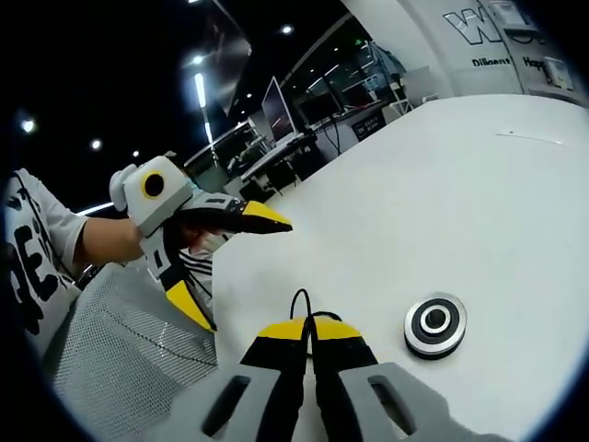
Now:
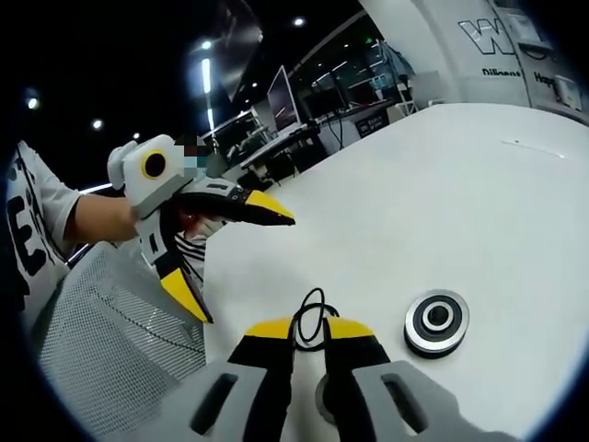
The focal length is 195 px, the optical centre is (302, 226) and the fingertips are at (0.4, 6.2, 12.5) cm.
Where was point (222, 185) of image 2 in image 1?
[220, 199]
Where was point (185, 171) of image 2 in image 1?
[183, 189]
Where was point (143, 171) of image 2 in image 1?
[143, 192]
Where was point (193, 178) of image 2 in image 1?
[192, 195]
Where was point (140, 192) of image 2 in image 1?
[142, 212]
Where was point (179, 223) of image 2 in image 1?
[183, 239]
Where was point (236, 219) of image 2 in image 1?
[237, 231]
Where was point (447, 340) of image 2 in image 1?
[445, 342]
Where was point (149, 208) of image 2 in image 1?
[152, 226]
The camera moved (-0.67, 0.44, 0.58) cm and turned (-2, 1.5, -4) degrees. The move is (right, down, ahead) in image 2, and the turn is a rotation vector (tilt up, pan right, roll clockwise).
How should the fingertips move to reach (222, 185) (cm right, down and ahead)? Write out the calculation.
Same point in image 1: (220, 199)
Lens distortion: small
With the camera's turn undone = (220, 199) rotated by (2, -1.5, 4) degrees = (216, 186)
Parallax in x = 216 - 222 = -6 px, too small to triangulate
Estimated depth ≈ 18.5 cm
Right of the camera ≈ -8.2 cm
Down from the camera ≈ -4.2 cm
From the fingertips = (right, down, depth) - fingertips = (-8.2, -4.2, 18.5) - (0.4, 6.2, 12.5) = (-8.6, -10.4, 6.0) cm
If I closed now, would that point be between the fingertips? no
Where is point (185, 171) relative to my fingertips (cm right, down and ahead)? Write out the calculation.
Same point in image 1: (183, 189)
Lens distortion: too large to triangulate
Estimated depth ≈ 17.3 cm
Right of the camera ≈ -12.3 cm
Down from the camera ≈ -5.7 cm
From the fingertips = (right, down, depth) - fingertips = (-12.3, -5.7, 17.3) - (0.4, 6.2, 12.5) = (-12.7, -11.9, 4.8) cm
If I closed now, would that point be between the fingertips? no
